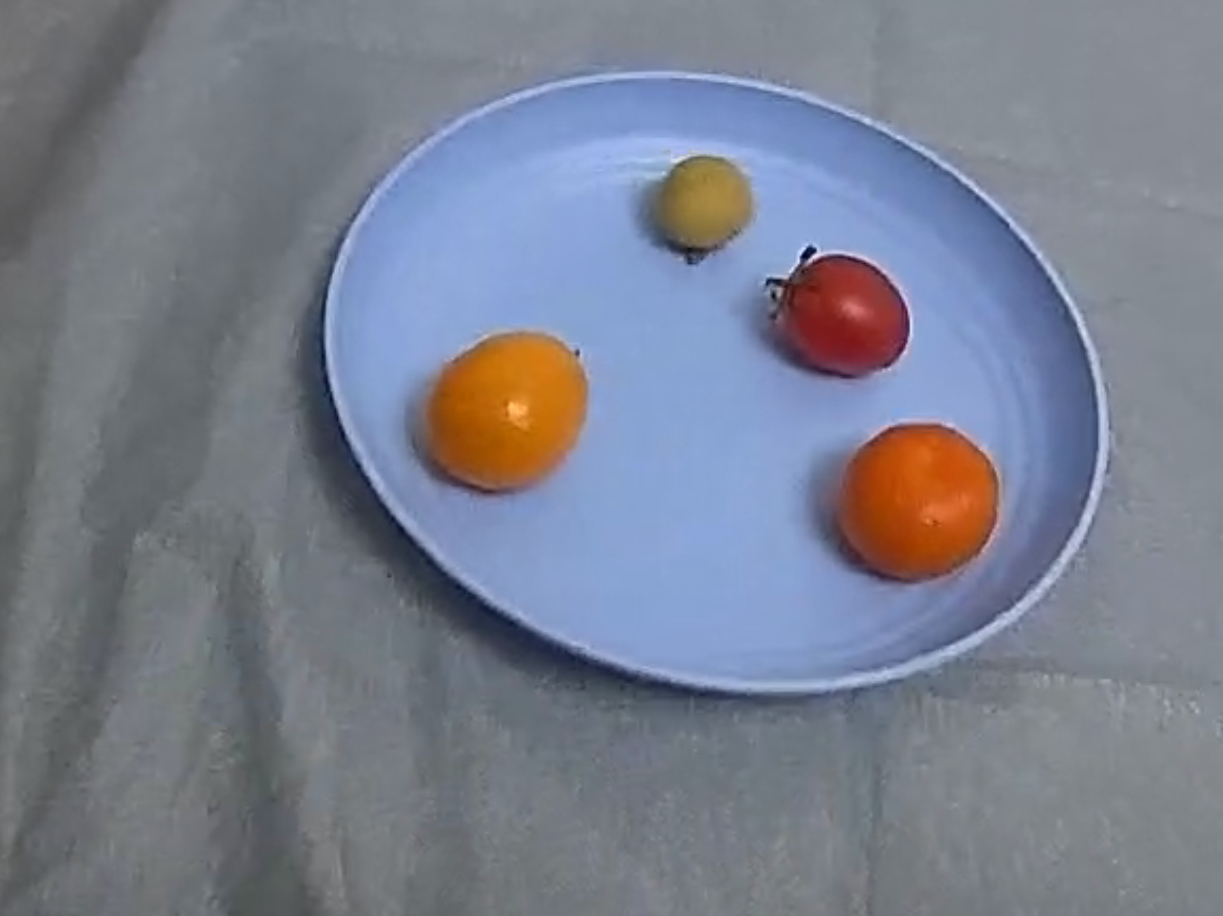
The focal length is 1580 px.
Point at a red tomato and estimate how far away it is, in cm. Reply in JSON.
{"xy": [843, 318], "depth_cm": 37.9}
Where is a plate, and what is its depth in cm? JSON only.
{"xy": [680, 557], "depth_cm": 36.2}
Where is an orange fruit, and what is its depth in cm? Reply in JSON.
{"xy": [915, 491], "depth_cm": 35.1}
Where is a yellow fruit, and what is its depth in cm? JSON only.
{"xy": [703, 204], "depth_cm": 39.5}
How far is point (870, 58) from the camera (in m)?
0.469
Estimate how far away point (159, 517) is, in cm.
35.3
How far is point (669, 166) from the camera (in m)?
0.419
